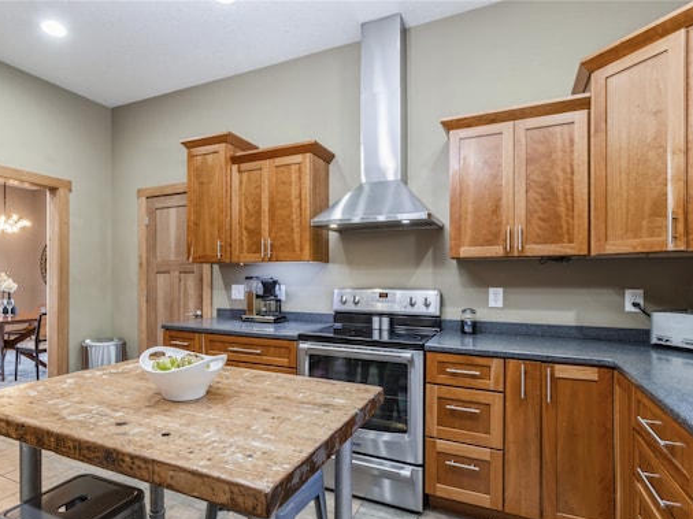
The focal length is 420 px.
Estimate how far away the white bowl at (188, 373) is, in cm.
129.0
